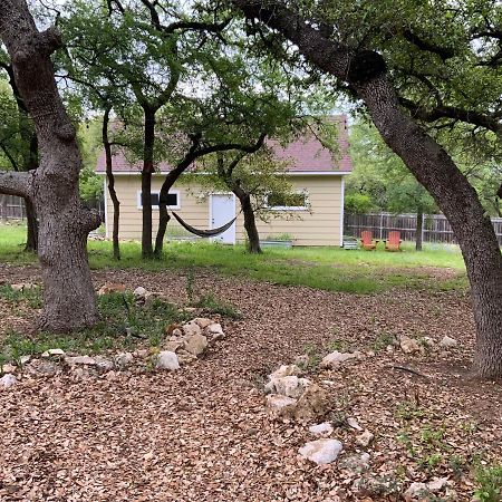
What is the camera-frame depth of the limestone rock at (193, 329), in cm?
458.2
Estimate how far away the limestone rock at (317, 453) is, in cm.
255.5
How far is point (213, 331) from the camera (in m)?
4.721
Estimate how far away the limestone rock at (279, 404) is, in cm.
304.5
